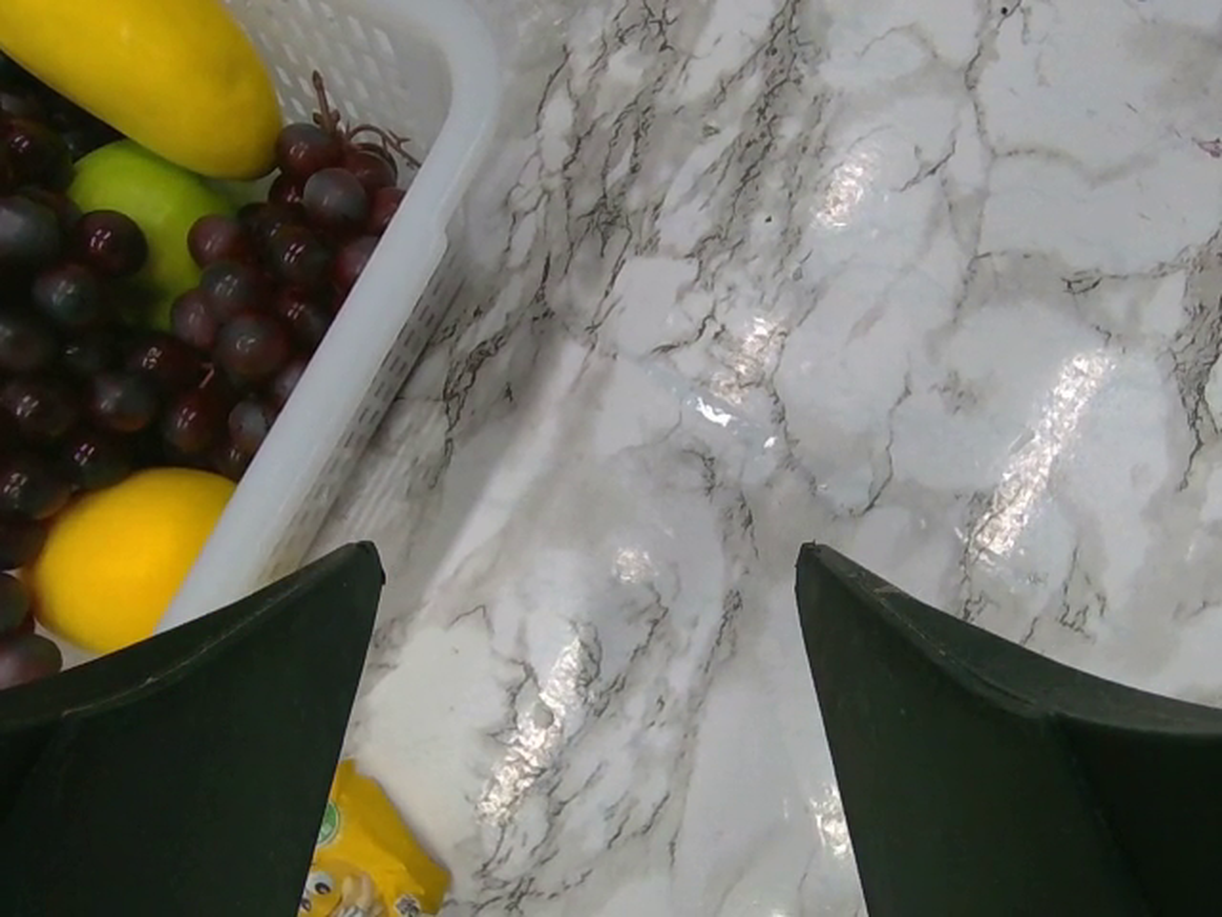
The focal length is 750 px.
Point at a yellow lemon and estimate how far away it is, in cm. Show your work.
Pixel: (121, 553)
Edges: (69, 638), (166, 469)
Span in pixels = √((166 - 69)² + (638 - 469)²) = 195 px
True span ≈ 6.0 cm
Depth = focal length × true span / span in pixels = 750 × 6.0 / 195 = 23.1 cm
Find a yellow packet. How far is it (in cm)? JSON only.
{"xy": [371, 870], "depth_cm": 25.8}
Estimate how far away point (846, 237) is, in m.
0.285
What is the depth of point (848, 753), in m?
0.118
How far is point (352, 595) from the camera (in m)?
0.137
